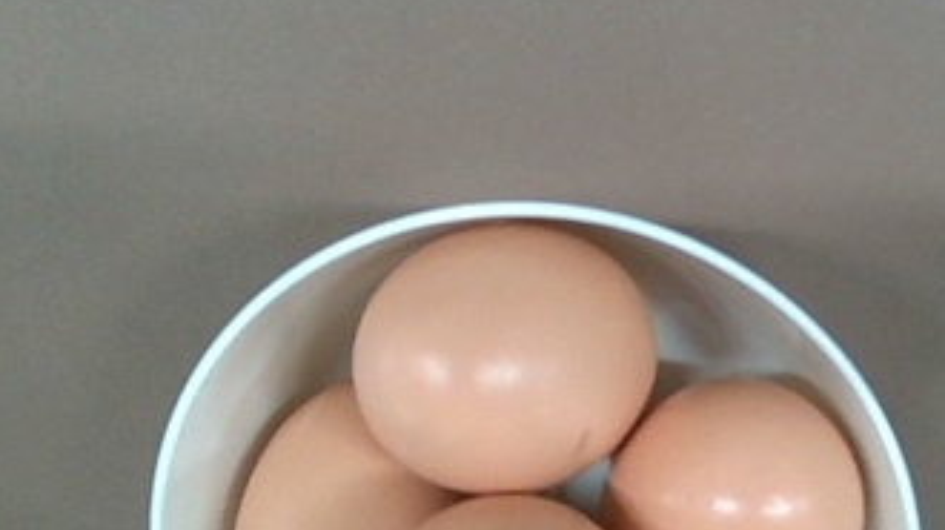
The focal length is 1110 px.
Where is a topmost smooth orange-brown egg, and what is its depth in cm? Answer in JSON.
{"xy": [505, 356], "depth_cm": 15.0}
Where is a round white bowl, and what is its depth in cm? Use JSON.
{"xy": [204, 497], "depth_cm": 17.0}
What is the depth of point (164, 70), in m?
0.192
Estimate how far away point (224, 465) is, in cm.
17.1
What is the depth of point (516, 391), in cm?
15.1
